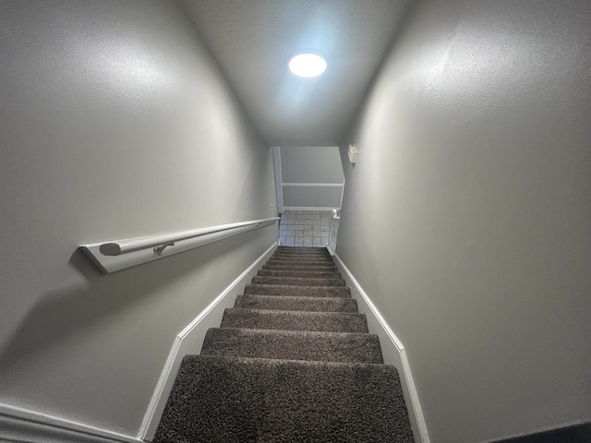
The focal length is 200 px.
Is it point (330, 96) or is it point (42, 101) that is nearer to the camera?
point (42, 101)

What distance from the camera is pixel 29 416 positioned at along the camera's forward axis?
0.43 meters

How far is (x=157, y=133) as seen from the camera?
848 mm

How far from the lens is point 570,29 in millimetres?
369

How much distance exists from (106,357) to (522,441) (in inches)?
41.4

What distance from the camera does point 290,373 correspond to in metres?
0.93

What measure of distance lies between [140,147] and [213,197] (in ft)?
2.18

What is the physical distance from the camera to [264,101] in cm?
200

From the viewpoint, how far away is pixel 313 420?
2.60ft

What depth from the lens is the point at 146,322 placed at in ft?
2.59

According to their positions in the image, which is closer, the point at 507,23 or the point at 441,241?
the point at 507,23

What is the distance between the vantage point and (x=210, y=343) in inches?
47.6

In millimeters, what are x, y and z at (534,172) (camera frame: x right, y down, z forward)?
(482, -100, 409)

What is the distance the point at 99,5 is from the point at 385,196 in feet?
4.54

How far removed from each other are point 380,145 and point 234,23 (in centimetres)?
114

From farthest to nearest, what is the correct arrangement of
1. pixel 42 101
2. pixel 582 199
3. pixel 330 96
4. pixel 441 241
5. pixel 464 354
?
pixel 330 96, pixel 441 241, pixel 464 354, pixel 42 101, pixel 582 199

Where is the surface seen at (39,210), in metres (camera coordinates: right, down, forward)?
(-0.57, -0.02, 0.45)

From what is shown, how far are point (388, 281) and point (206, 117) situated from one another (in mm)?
1502

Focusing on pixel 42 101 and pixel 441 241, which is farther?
pixel 441 241

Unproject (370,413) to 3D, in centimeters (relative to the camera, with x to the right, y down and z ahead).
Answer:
(30, 77, 82)

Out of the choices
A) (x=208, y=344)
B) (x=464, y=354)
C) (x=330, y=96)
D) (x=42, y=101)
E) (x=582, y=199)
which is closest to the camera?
(x=582, y=199)

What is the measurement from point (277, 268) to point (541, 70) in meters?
2.91

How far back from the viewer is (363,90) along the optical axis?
5.85 ft
